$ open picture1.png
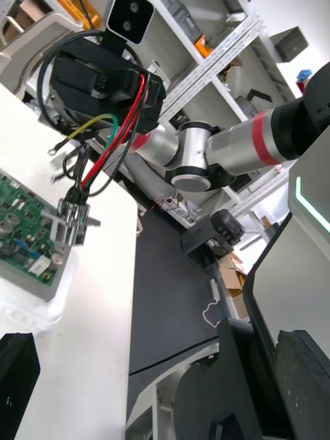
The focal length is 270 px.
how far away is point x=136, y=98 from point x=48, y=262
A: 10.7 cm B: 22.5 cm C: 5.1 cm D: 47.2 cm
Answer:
B
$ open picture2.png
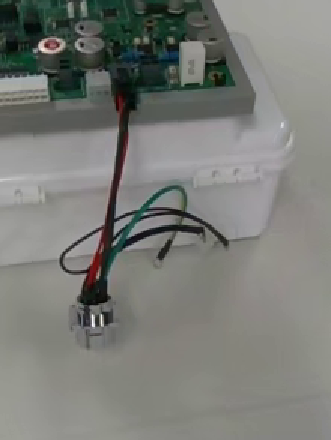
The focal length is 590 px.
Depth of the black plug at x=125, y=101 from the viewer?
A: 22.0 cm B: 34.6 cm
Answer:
B
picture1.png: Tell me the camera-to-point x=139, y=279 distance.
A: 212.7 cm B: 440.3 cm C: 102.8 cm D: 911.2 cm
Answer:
A
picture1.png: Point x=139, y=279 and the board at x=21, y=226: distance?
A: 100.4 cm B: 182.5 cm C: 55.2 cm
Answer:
B
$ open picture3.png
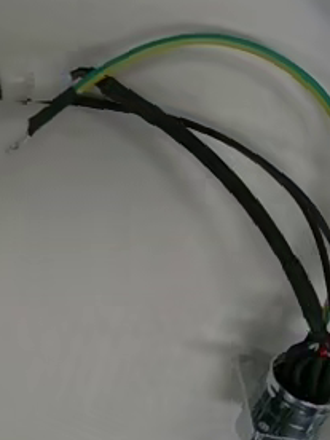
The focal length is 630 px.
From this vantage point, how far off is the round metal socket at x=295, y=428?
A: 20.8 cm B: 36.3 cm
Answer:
A
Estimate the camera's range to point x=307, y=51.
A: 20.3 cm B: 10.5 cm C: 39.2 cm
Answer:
A
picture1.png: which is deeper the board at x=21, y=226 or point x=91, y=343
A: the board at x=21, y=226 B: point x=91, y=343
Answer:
B
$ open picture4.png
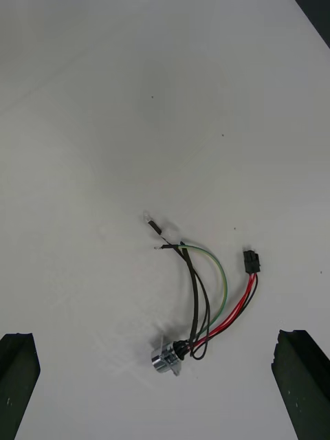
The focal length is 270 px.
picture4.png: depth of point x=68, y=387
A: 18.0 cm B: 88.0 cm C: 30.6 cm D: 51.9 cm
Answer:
C
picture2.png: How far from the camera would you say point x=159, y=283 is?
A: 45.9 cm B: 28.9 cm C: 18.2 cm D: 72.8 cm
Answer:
A
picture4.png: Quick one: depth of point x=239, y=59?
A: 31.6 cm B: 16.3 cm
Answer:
A
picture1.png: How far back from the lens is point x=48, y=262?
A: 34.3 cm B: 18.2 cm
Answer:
A
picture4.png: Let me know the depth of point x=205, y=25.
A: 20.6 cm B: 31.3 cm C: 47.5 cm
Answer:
B
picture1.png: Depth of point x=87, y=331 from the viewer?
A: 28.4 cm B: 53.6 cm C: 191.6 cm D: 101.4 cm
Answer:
B
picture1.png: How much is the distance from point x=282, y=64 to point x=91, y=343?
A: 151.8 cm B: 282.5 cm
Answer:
B
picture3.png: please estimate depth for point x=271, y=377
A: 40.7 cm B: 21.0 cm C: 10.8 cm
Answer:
B
